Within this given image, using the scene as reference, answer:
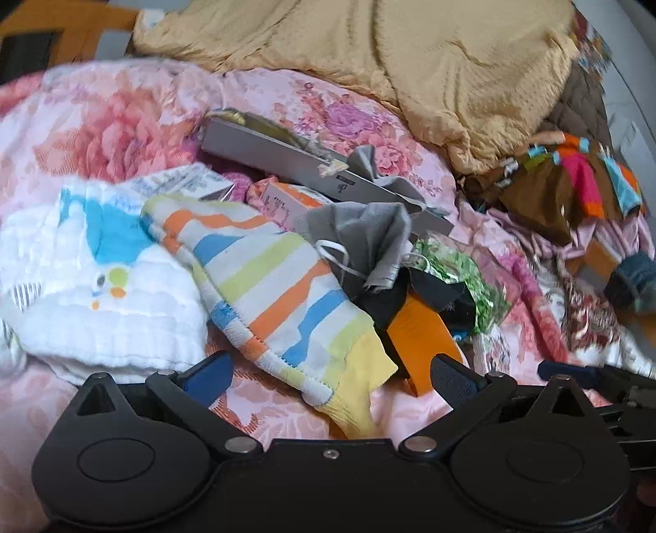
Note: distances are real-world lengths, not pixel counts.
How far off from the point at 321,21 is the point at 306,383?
90.1 centimetres

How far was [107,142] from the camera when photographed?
17.3cm

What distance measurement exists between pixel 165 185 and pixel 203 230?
4.16 inches

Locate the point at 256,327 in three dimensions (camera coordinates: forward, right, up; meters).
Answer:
(0.137, -0.034, -0.020)

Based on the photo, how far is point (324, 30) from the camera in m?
0.624

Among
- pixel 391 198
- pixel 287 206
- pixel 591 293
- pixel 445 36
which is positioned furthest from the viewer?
pixel 445 36

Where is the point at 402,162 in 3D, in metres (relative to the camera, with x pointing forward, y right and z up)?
(0.639, 0.158, 0.270)

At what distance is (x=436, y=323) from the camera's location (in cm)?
20.7

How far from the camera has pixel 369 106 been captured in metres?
0.650

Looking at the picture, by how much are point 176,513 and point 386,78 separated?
2.861ft

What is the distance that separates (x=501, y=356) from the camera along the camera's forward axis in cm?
25.3

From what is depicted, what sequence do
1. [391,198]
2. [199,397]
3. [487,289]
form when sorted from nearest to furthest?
[199,397] → [487,289] → [391,198]

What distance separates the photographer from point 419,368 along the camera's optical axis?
20.0 cm

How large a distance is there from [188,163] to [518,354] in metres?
0.410

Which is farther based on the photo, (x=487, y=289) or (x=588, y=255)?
(x=588, y=255)

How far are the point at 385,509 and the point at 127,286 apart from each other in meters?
0.122

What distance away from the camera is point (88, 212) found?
115 millimetres

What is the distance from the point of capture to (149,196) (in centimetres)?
18.1

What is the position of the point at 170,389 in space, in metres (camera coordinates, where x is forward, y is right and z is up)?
(0.080, -0.049, -0.032)

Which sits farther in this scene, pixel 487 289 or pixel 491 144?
pixel 491 144

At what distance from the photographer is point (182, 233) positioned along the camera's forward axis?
5.22 inches

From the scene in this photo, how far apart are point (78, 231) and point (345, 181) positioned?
10.95 inches

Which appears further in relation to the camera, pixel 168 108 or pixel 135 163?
pixel 168 108
